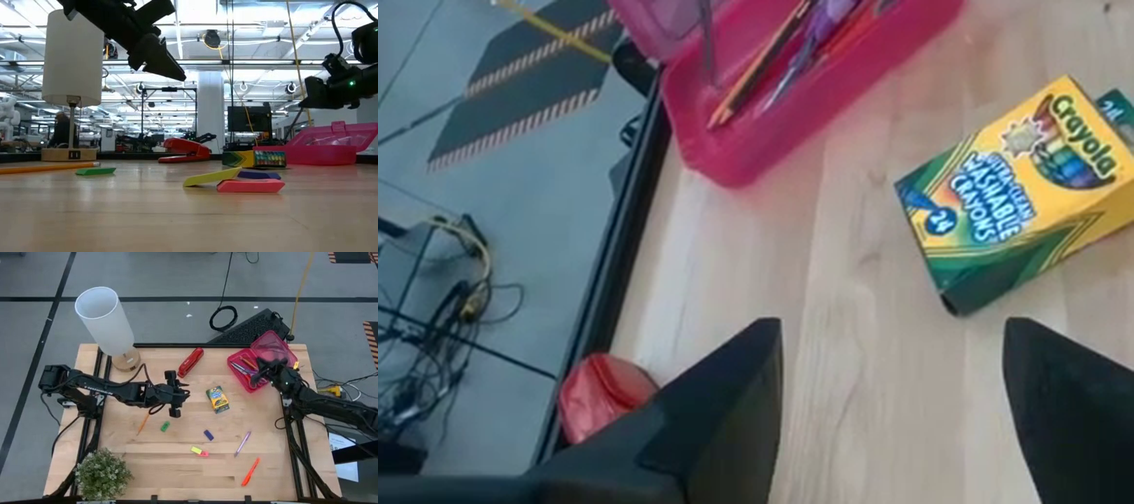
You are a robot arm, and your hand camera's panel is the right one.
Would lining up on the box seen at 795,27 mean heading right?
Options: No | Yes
No
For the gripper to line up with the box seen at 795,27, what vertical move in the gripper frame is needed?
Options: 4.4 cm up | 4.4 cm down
4.4 cm up
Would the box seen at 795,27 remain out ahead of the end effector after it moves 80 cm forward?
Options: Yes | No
No
